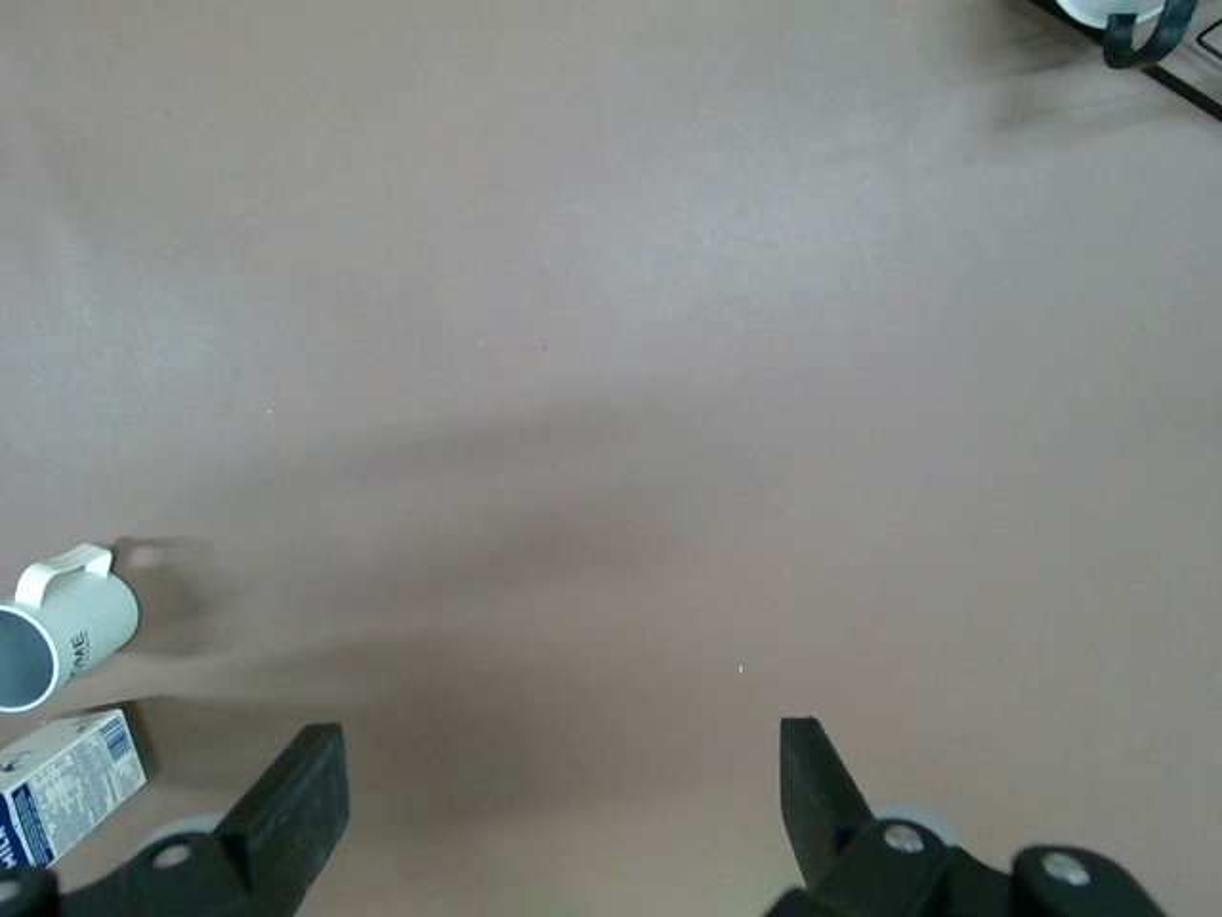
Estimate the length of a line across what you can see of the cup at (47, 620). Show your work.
Actual size ≈ 8.1 cm
Endpoints: (19, 580), (83, 671)
Apparent size = √((83 − 19)² + (671 − 580)²) = 111 px
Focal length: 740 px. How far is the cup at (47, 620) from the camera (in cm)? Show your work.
Distance = focal length × actual size ÷ apparent size = 740 × 8.1 ÷ 111 = 54.0 cm
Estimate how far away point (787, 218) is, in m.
0.546
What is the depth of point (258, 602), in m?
0.622
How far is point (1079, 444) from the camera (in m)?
0.572
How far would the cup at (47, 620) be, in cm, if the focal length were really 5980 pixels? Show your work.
Distance = focal length × actual size ÷ apparent size = 5980 × 8.1 ÷ 111 = 436.4 cm
